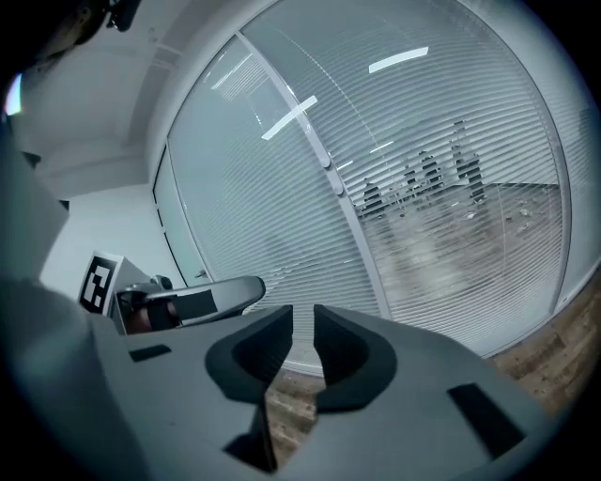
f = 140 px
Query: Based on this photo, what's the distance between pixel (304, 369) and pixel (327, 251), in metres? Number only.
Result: 1.073
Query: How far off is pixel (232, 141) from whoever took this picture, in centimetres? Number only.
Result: 63.6
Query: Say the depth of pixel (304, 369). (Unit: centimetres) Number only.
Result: 91.3
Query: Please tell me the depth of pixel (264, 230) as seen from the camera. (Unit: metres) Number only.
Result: 0.690
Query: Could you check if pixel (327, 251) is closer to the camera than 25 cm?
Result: No
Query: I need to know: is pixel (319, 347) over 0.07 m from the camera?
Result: Yes
